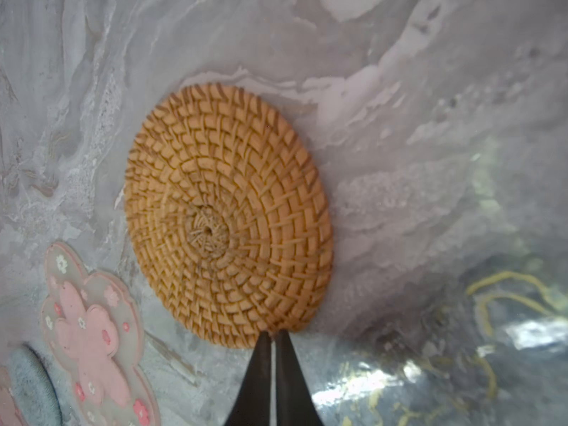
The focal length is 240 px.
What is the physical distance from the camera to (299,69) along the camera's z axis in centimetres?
8.2

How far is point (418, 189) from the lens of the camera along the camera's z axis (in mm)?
75

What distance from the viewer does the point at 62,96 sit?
14.4 centimetres

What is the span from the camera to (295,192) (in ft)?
0.281

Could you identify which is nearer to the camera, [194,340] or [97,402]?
[194,340]

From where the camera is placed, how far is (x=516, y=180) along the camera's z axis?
66 millimetres

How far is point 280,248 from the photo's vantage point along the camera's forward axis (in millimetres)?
92

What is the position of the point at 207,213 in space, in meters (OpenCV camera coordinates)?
(-0.034, 0.000, 0.103)

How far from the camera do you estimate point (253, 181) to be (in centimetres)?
9.1

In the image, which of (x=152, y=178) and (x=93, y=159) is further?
(x=93, y=159)

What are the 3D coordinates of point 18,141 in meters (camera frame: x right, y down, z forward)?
(-0.213, -0.053, 0.179)

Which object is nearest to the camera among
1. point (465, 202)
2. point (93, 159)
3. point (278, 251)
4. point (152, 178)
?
point (465, 202)

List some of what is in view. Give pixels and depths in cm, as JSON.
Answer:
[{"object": "bench", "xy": [537, 334], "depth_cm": 7.0}]

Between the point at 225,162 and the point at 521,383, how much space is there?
0.375 ft

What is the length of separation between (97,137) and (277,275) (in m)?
0.134

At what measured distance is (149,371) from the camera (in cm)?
15.4

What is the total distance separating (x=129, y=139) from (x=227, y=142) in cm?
7.0

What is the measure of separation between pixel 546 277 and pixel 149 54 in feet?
0.538
